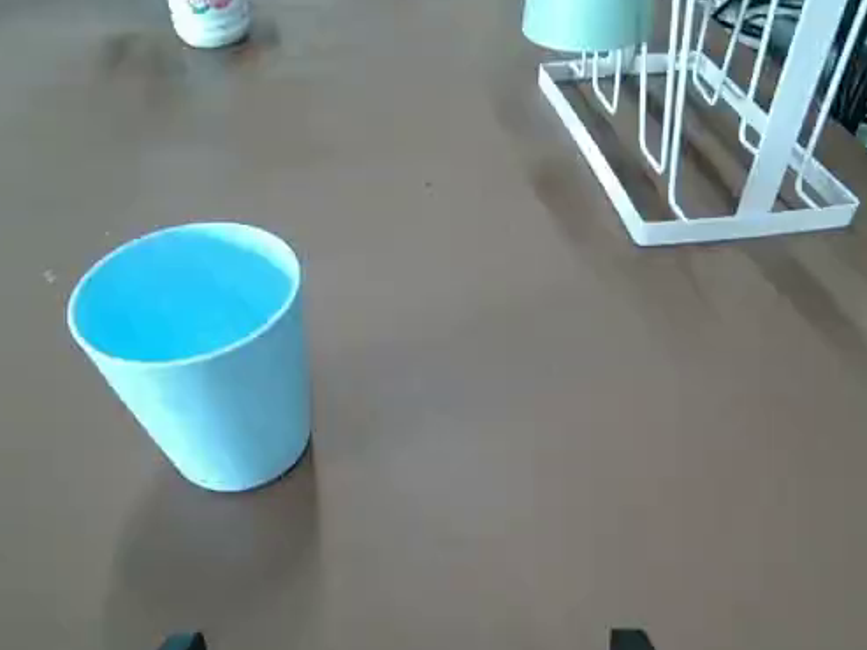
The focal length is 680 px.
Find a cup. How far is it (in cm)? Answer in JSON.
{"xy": [187, 318], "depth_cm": 27.1}
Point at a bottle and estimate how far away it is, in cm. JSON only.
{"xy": [210, 11], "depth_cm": 57.3}
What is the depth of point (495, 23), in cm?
61.6
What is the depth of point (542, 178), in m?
0.430
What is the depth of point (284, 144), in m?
0.465
